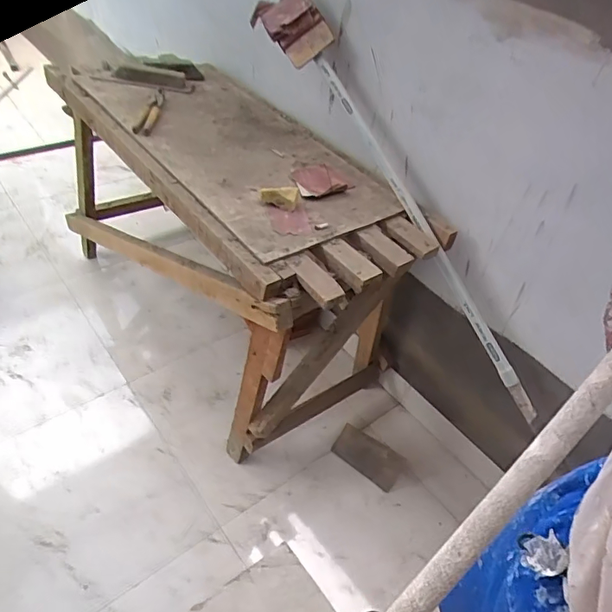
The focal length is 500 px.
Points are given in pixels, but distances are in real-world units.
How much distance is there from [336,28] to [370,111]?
0.627 feet

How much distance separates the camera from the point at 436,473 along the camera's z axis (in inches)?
52.66

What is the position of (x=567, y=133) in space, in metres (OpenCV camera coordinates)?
(0.440, -0.290, 0.836)

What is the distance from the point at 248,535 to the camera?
1203mm

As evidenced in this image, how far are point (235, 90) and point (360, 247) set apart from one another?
2.770ft

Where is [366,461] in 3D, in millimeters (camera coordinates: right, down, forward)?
(163, 421, 1347)

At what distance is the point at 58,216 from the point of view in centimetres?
215.2

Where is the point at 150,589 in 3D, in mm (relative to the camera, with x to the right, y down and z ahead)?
(-337, 617, 1078)

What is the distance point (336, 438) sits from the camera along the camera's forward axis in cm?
145.6

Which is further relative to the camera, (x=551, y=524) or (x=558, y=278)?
(x=558, y=278)

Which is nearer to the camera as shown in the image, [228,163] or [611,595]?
[611,595]

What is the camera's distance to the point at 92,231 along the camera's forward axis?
155.7 cm

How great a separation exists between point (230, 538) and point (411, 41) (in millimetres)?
1156

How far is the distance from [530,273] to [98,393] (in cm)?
116.8

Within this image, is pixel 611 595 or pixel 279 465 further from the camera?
pixel 279 465

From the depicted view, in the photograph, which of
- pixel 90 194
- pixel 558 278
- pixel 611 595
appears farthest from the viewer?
pixel 90 194

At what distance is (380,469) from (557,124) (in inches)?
36.42

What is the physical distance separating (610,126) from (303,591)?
1.095 m

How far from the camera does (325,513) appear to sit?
1.253 m

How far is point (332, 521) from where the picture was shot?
1.244 metres

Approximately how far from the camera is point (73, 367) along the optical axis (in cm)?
147.5

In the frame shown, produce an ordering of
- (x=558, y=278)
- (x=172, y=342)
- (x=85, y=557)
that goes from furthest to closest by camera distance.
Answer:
(x=172, y=342)
(x=85, y=557)
(x=558, y=278)

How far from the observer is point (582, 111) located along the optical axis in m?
0.809
